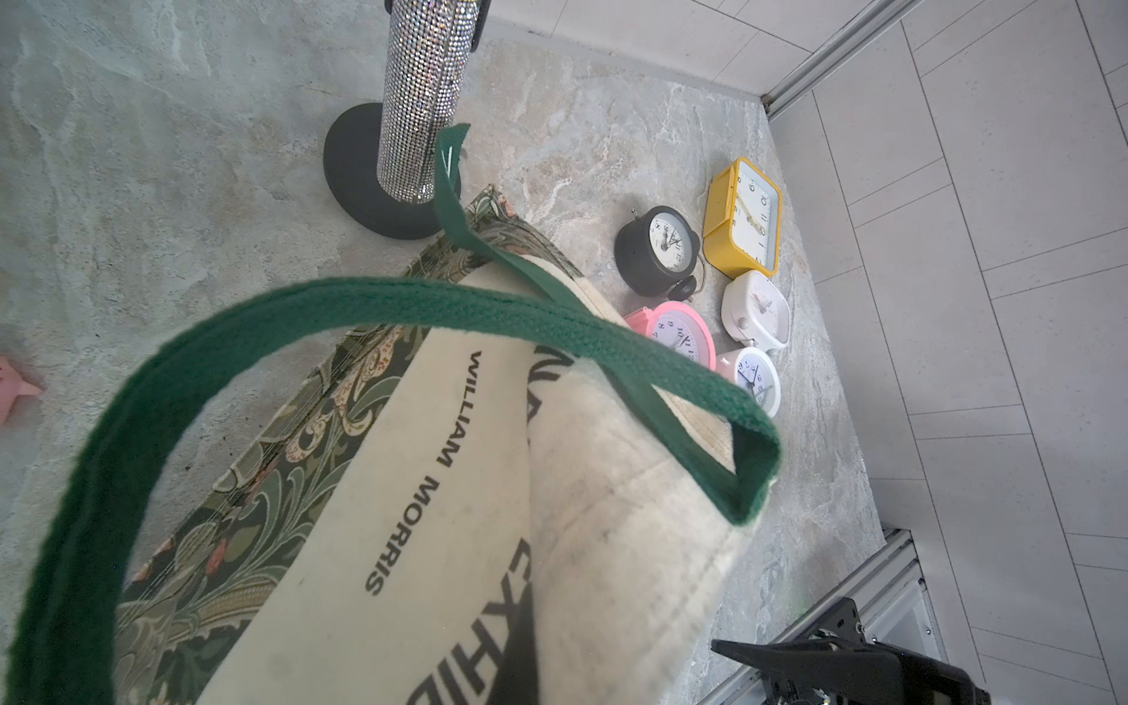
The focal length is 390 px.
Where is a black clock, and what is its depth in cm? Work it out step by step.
Pixel: (655, 241)
Opposite edges: (615, 246), (698, 256)
Size in the image = sqrt((698 - 615)^2 + (256 - 246)^2) = 84 px
Real size ≈ 10.0 cm
Depth = focal length * real size / size in the image = 390 * 10.0 / 84 = 46.4 cm
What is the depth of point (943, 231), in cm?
54.6
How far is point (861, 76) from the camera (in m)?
0.602
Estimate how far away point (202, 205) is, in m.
0.278
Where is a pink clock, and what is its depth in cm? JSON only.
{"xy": [671, 321], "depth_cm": 44.2}
